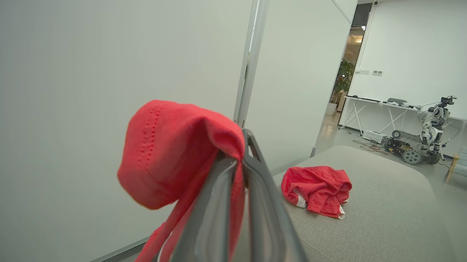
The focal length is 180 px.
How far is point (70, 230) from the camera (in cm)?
43.6
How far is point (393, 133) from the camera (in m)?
2.59
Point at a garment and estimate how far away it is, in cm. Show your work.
Location: (316, 186)
Edges: (282, 180), (348, 196)
Size in the image = √((348 - 282)² + (196 - 180)²) = 68 px
Actual size ≈ 18.5 cm
Depth = focal length · actual size / size in the image = 180 · 18.5 / 68 = 49.0 cm
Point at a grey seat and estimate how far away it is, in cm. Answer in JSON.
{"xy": [391, 229], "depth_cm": 44.4}
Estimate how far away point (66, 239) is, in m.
0.44
